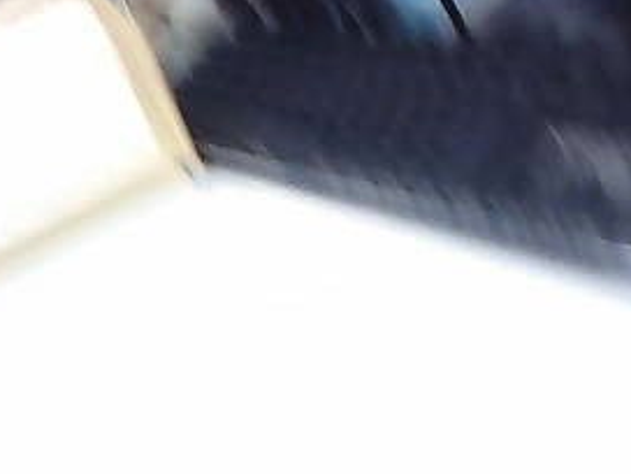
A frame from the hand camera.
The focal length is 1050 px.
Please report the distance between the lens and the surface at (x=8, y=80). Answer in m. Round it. 0.60 m
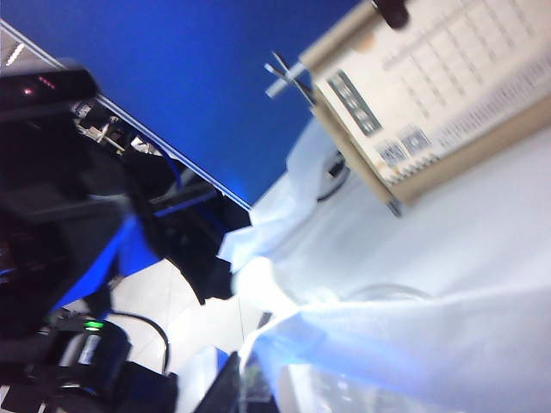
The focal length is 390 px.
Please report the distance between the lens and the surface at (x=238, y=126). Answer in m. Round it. 0.53 m
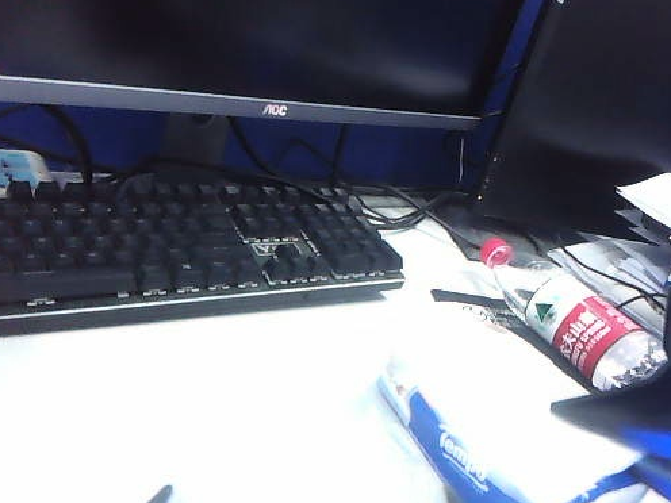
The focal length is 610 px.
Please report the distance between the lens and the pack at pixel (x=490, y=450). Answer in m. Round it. 0.34 m
